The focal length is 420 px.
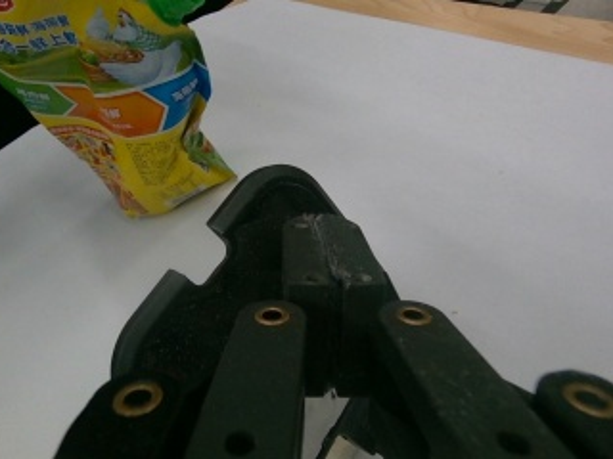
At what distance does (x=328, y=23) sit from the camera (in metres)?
0.452

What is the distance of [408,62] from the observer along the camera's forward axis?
0.375m

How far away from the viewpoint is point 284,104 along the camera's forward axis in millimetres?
383

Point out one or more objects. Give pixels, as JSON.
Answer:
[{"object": "black lid", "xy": [263, 230]}]

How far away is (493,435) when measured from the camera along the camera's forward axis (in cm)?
4.9

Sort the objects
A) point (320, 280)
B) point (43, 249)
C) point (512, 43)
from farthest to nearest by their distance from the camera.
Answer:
point (512, 43) → point (43, 249) → point (320, 280)

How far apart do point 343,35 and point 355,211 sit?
0.769ft

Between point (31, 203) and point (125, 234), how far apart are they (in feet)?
0.433

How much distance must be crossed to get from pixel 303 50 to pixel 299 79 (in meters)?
0.050

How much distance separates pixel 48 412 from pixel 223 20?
0.474 meters

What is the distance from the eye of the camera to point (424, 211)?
0.276 meters

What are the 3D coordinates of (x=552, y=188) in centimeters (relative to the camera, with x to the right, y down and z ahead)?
(15.1, -2.5, 26.3)

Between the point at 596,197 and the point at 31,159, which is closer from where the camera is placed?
the point at 596,197

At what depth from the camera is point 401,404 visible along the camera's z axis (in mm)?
64

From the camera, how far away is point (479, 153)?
0.293 metres

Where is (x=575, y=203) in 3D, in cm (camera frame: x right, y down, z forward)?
(15.8, -1.5, 25.3)

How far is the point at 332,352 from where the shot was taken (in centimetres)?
8.3

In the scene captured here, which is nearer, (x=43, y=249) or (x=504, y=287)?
(x=504, y=287)
